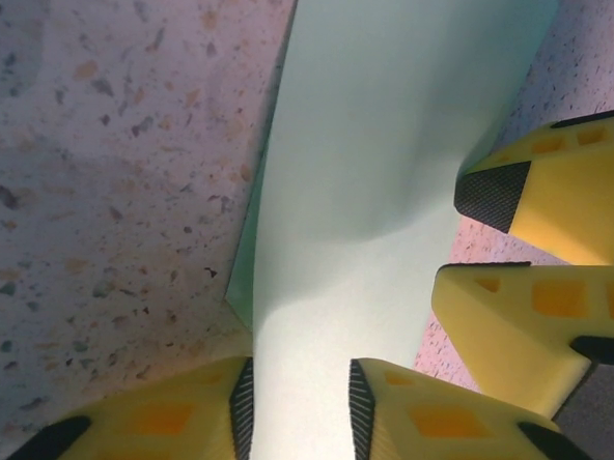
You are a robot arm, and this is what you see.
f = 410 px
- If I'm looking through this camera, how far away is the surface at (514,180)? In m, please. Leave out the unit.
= 0.131
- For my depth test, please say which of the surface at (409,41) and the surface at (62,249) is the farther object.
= surface at (409,41)
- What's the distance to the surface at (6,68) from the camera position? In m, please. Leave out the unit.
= 0.052
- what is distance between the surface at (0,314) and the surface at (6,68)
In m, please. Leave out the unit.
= 0.037
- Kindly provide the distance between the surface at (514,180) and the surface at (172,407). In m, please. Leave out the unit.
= 0.119
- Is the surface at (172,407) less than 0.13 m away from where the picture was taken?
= yes
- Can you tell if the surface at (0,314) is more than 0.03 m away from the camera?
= yes
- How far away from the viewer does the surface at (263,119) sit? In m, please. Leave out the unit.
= 0.080
